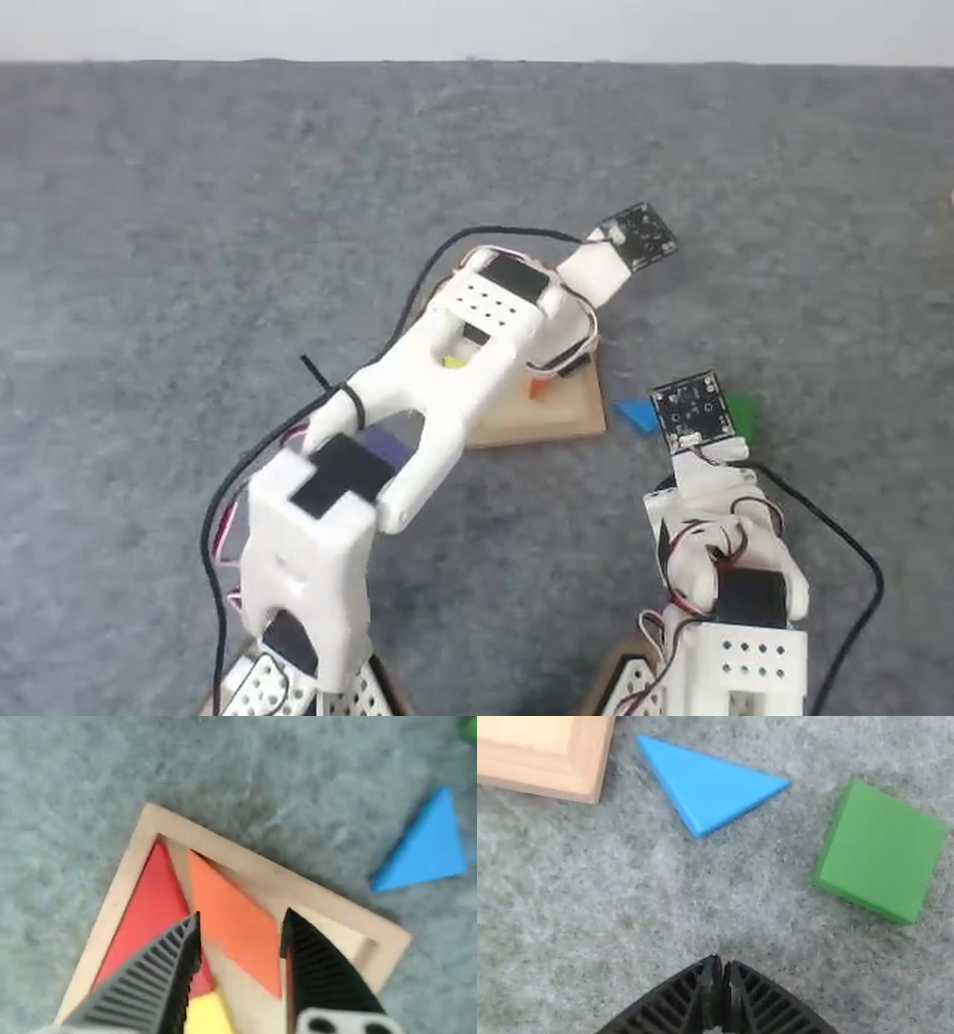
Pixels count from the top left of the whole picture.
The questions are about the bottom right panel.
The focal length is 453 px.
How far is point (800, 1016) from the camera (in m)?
0.102
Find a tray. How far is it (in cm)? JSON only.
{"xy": [578, 759], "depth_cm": 12.9}
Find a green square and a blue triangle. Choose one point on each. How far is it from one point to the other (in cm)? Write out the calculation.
Green square: at (881, 848), depth ≈ 14.3 cm
Blue triangle: at (706, 788), depth ≈ 13.6 cm
Gap across the image ≈ 5.7 cm
Depth gap = 14.3 − 13.6 = 0.7 cm
Distance = √(gap across the image² + depth gap²) = √(5.7² + 0.7²) = 5.7 cm
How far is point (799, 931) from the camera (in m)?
0.145
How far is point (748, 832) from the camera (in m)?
0.145
